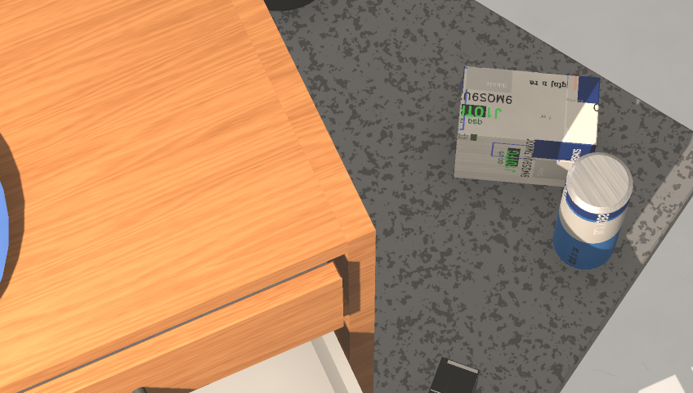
distant one of the spot at column 602, row 204, the spot at column 309, row 281 = The spot at column 602, row 204
estimated 3D distance, the box near column 525, row 125 to the can near column 592, row 210 = 0.11 metres
dist the spot at column 309, row 281 to the spot at column 271, row 310 = 0.03 metres
camera range to the can near column 592, row 210 = 1.62 metres
